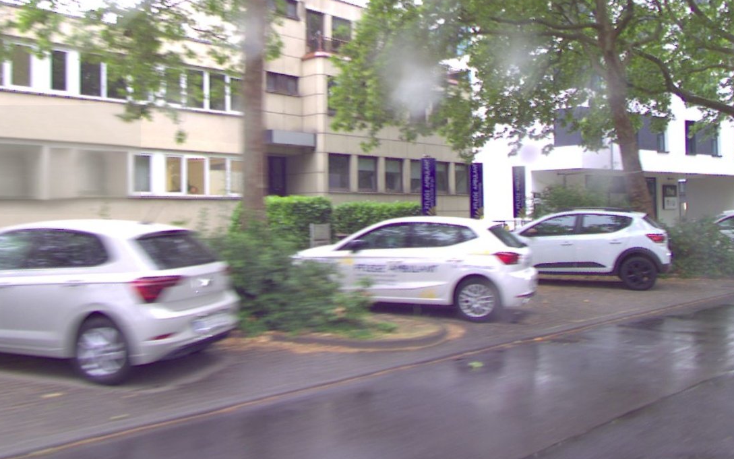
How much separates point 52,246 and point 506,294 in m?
5.96

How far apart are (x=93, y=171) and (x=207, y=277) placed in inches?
579

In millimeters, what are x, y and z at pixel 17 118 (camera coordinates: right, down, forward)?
(-9582, -2910, 17326)

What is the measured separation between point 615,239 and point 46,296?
437 inches

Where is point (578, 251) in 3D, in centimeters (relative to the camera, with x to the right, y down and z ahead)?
(421, 42, 1402)

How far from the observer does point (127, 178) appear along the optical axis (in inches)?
793

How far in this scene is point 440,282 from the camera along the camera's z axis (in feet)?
32.4

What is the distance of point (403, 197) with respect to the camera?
28.0 metres

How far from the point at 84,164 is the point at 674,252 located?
50.8 ft

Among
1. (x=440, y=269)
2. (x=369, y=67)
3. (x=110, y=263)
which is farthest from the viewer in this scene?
(x=369, y=67)

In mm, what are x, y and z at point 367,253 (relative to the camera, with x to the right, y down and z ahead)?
(-17, 344, 10244)

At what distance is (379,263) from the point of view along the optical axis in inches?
400

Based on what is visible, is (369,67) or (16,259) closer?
(16,259)

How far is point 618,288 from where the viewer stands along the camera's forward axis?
13.8 m

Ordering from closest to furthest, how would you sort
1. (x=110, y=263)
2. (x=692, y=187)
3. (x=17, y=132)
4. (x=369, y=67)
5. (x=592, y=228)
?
(x=110, y=263)
(x=592, y=228)
(x=369, y=67)
(x=17, y=132)
(x=692, y=187)

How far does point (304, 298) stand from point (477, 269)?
105 inches

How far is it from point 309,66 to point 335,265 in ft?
52.7

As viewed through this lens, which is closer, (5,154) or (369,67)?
(369,67)

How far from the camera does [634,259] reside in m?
13.7

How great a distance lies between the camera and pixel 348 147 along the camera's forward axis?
25551mm

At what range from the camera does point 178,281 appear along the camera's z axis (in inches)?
239

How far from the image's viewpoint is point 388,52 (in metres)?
14.7

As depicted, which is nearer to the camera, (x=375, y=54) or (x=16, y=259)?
(x=16, y=259)
